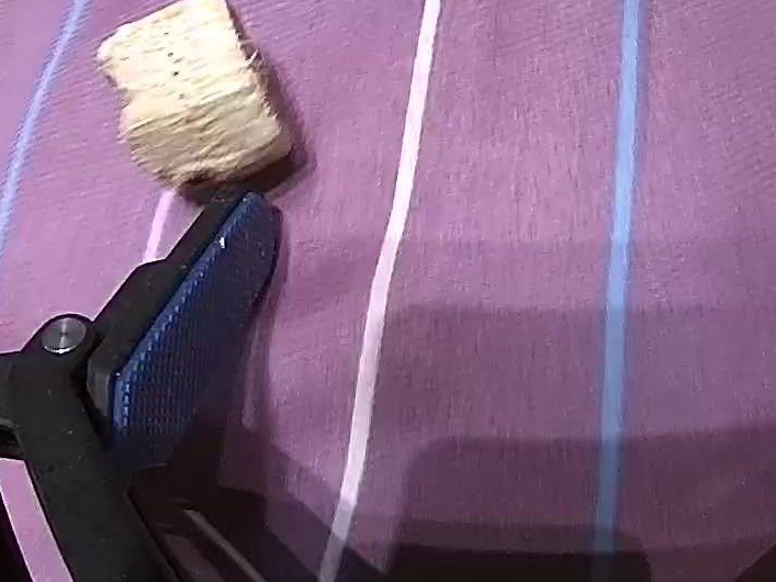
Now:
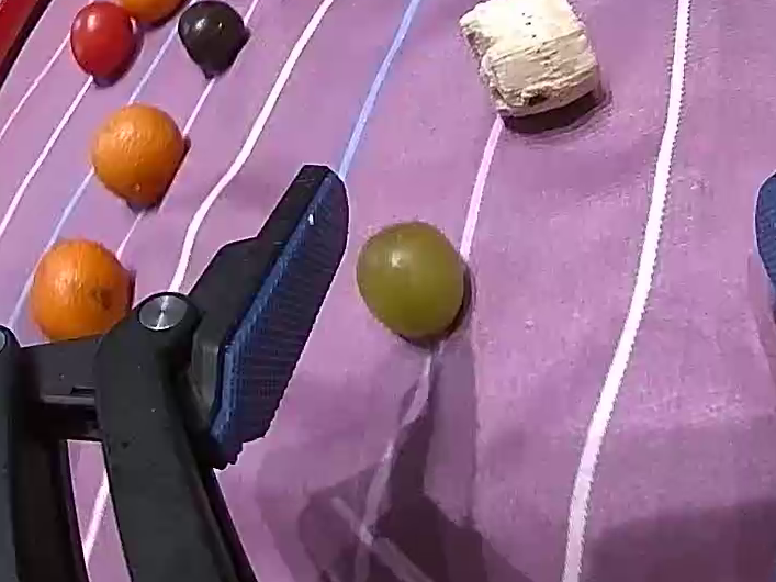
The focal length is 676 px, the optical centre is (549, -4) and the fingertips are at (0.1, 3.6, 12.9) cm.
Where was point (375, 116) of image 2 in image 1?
[35, 148]
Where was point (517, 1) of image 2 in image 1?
[166, 32]
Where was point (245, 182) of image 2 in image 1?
out of view
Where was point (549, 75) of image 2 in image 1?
[209, 152]
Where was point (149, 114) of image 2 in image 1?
out of view
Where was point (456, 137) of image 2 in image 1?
[121, 197]
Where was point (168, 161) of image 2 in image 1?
out of view
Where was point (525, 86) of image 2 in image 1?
[177, 166]
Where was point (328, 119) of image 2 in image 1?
out of view
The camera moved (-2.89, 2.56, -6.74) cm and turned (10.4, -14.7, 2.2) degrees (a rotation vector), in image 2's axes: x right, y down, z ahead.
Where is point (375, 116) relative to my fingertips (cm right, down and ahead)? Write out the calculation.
In image 1: (35, 148)
Lens distortion: too large to triangulate
Depth by eye ≈ 20.1 cm
Right of the camera ≈ -5.3 cm
Down from the camera ≈ 3.7 cm
From the fingertips = (right, down, depth) − fingertips = (-5.3, 3.7, 20.1) − (0.1, 3.6, 12.9) = (-5.4, 0.1, 7.2) cm
Between the fingers? no
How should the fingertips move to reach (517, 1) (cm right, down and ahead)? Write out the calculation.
In image 1: (166, 32)
Lens distortion: large, but it has little effect on this depth
With the camera's turn undone = (166, 32) rotated by (-10.4, 14.7, -2.2) degrees = (367, 159)
Shift in y = 159 − 1 = 158 px
Pixels from centre = 159 − (-4) = 163 px
Depth = (focal length × move down − pixels from centre × move ahead) / shift = (676 × 2.56 − 163 × (-6.74)) / 158 = (1730.56 − (-1098.62)) / 158 = 2829.18 / 158 = 17.9 cm
Right of the camera = (x − centre x) × depth / focal length = (517 − 549) × 17.9 / 676 = -0.8 cm
Down from the camera = (y − centre y) × depth / focal length = (1 − (-4)) × 17.9 / 676 = 0.1 cm
From the fingertips = (right, down, depth) − fingertips = (-0.8, 0.1, 17.9) − (0.1, 3.6, 12.9) = (-0.9, -3.5, 5.0) cm
Between the fingers? no
